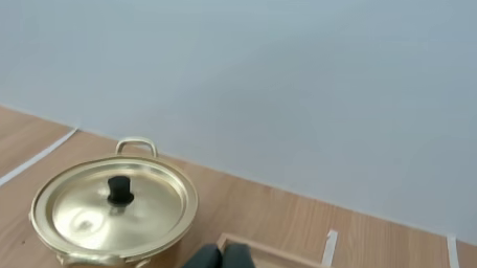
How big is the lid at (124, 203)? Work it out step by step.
Real size ≈ 15.3 cm
Endpoints: (48, 244), (182, 174)
Size in the image = √((182 - 48)² + (244 - 174)²) = 151 px
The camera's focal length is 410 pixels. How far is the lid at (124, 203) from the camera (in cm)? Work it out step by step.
Distance from the camera = focal length · real size / size in the image = 410 · 15.3 / 151 = 41.5 cm
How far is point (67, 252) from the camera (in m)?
0.34
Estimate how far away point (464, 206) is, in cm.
55.4
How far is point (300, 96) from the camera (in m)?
0.55
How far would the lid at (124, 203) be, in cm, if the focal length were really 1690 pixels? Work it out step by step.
Distance from the camera = focal length · real size / size in the image = 1690 · 15.3 / 151 = 171.2 cm
